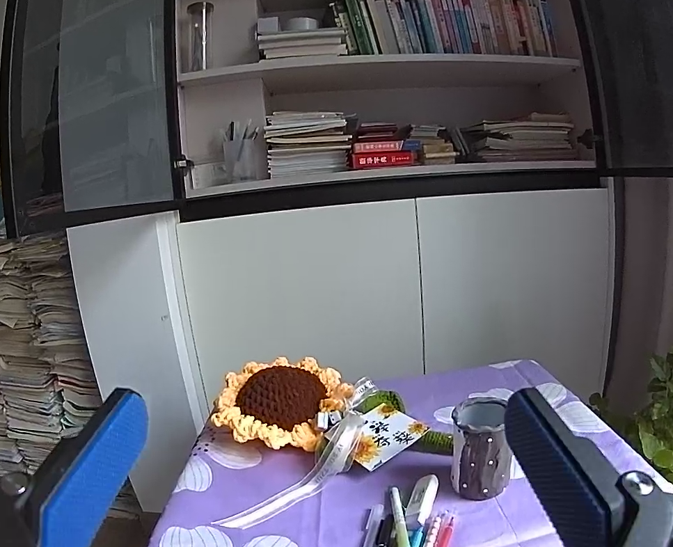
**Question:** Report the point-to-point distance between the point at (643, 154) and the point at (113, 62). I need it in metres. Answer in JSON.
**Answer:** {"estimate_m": 1.095}

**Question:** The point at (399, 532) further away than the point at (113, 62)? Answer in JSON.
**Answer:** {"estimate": false}

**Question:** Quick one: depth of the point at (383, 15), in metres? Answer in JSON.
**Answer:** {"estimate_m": 0.952}

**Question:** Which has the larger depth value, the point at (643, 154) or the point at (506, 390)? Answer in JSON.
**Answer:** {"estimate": "point at (643, 154)"}

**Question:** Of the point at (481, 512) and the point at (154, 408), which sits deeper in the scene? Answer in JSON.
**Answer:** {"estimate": "point at (154, 408)"}

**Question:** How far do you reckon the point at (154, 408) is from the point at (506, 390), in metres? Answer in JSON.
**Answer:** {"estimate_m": 0.748}

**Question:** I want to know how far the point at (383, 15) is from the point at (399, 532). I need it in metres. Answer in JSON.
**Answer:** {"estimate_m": 1.091}

